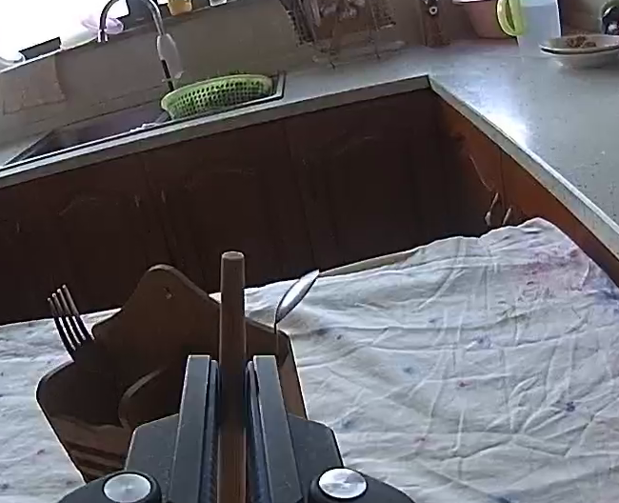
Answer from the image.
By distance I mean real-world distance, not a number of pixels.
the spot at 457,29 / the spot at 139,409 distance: 5.9 ft
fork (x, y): 69,317
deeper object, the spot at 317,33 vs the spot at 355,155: the spot at 317,33
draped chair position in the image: draped chair not found
